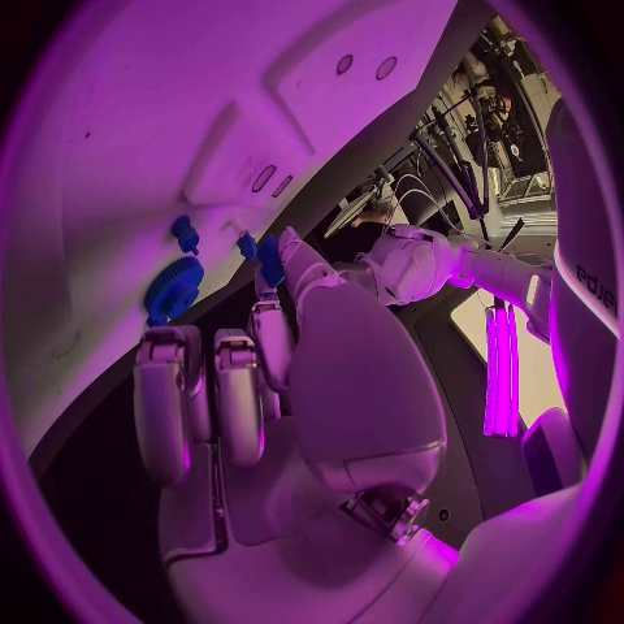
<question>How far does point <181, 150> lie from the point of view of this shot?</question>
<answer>5 cm</answer>
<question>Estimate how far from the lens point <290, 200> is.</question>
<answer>23 cm</answer>
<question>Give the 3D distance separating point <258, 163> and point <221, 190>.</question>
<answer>3 cm</answer>
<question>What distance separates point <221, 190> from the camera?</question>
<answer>9 cm</answer>
